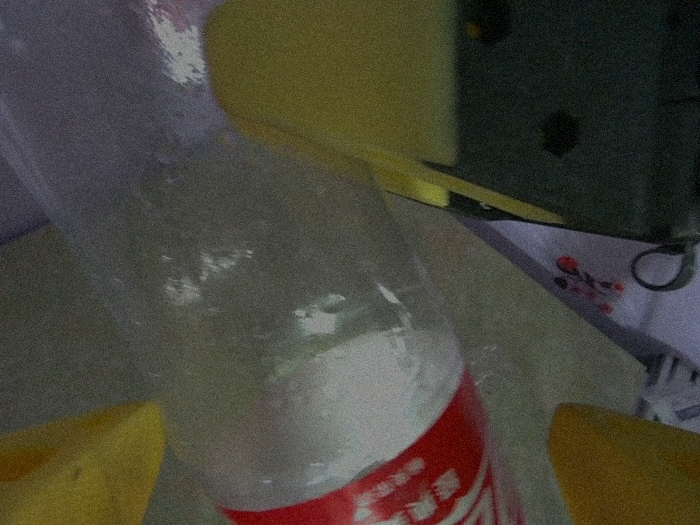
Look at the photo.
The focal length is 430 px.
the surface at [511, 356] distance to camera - 57.9 cm.
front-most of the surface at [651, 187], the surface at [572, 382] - The surface at [651, 187].
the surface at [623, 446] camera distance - 6.8 cm.
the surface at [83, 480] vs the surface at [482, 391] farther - The surface at [482, 391].
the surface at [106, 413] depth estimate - 8.4 cm.
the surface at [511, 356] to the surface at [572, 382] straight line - 9.2 cm.
